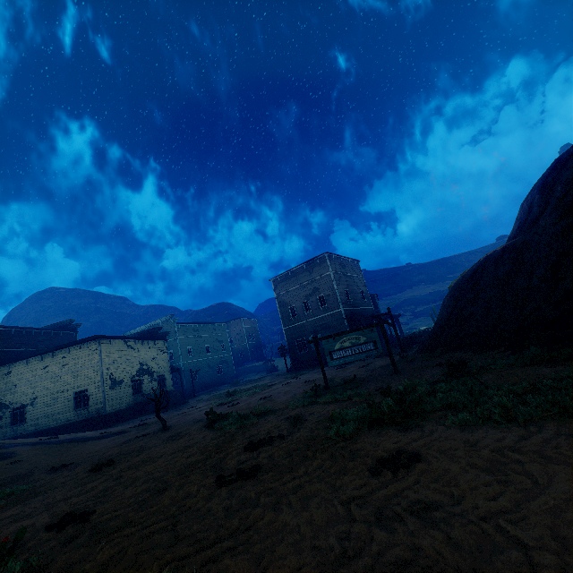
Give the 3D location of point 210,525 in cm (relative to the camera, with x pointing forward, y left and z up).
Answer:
(350, 92, -291)

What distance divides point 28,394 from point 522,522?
3308 centimetres

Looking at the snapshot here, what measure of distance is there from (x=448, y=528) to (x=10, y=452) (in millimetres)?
17296

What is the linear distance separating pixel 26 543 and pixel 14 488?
5.29m

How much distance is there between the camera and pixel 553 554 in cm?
196

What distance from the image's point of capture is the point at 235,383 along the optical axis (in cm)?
3853

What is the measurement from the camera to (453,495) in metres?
2.90

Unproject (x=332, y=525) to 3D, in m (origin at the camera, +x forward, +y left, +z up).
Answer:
(2.93, -0.47, -2.44)

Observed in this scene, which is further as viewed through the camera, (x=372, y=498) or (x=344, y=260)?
(x=344, y=260)

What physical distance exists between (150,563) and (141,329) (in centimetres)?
5246

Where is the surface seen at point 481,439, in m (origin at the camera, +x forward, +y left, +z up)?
(3.97, -2.70, -2.12)

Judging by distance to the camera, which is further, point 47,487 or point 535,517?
point 47,487

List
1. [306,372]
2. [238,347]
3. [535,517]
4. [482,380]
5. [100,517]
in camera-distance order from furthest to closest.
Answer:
1. [238,347]
2. [306,372]
3. [482,380]
4. [100,517]
5. [535,517]

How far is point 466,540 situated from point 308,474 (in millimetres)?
2411

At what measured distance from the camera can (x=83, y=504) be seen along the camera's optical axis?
5402 mm

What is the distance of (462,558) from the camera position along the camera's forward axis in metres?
2.13

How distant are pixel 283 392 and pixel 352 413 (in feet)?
30.6

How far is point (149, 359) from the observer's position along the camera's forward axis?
29.9m

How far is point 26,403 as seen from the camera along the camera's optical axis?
2405 cm

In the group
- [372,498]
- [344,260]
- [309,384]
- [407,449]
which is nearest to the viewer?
[372,498]

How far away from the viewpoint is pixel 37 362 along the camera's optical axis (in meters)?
24.7

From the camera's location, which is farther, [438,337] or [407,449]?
[438,337]

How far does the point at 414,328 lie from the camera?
71438 millimetres
